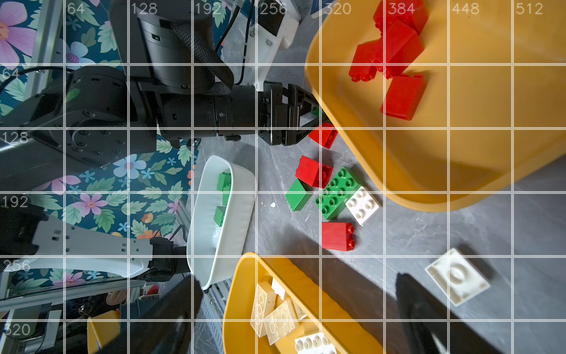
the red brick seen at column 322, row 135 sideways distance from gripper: Right 4.6 centimetres
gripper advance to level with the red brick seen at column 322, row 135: 22.0 centimetres
